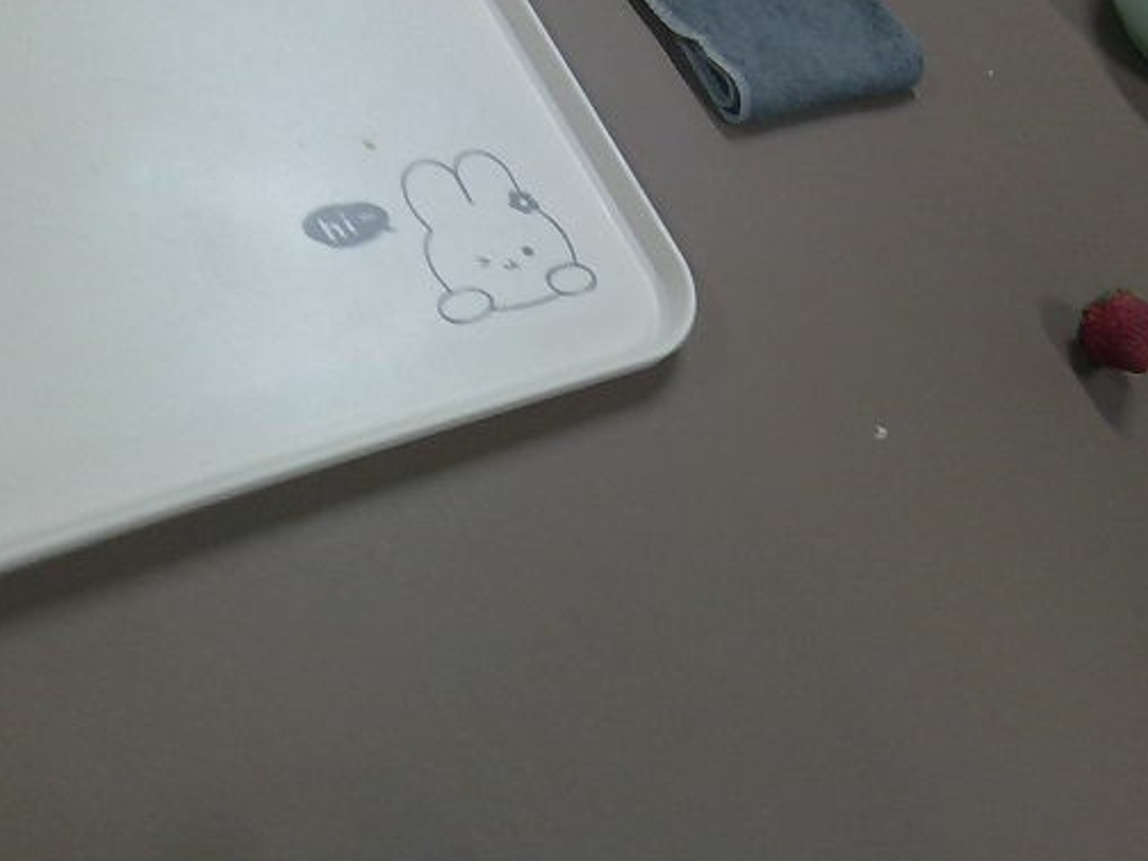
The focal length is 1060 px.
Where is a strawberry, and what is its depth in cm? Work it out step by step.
Pixel: (1121, 322)
Edges: (1112, 368), (1127, 292)
Apparent size = √((1127 - 1112)² + (368 - 292)²) = 77 px
Real size ≈ 3.1 cm
Depth = focal length · real size / apparent size = 1060 · 3.1 / 77 = 42.7 cm
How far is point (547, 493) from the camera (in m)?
0.321
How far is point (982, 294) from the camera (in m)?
0.444
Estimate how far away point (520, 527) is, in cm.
31.2
